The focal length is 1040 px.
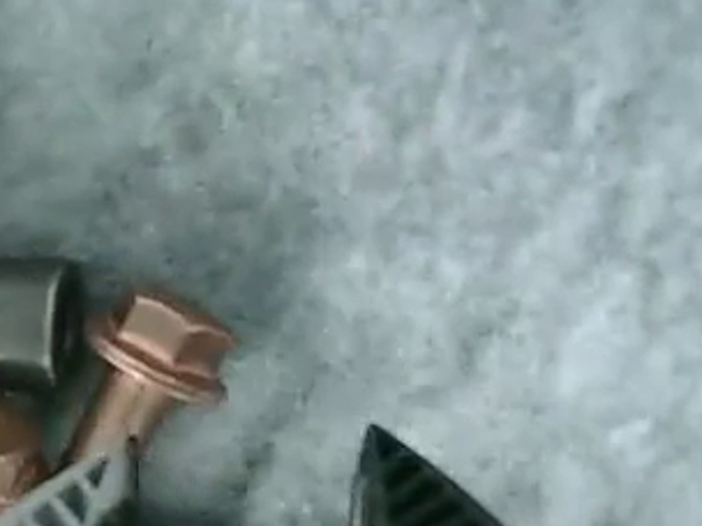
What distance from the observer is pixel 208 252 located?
0.132 meters

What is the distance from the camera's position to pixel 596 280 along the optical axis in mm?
135

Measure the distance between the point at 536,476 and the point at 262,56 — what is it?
66mm

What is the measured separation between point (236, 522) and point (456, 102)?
6.3cm

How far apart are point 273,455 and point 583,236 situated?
4.9 centimetres

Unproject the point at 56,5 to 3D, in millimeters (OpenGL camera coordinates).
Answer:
(-35, 30, -123)

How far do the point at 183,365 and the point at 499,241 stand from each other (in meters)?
0.042

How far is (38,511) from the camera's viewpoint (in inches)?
4.08

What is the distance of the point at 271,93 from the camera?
12.7 cm

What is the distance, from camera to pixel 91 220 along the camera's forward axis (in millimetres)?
130

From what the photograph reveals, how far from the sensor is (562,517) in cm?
14.4

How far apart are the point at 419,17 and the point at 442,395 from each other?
0.156 feet

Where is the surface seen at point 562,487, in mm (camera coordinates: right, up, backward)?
(29, -31, -143)

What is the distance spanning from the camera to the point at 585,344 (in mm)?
138

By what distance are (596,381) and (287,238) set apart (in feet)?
0.147

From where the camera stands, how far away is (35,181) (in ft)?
0.422

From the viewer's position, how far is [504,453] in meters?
0.140

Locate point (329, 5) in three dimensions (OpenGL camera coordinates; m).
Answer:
(-0.003, 0.030, -0.124)
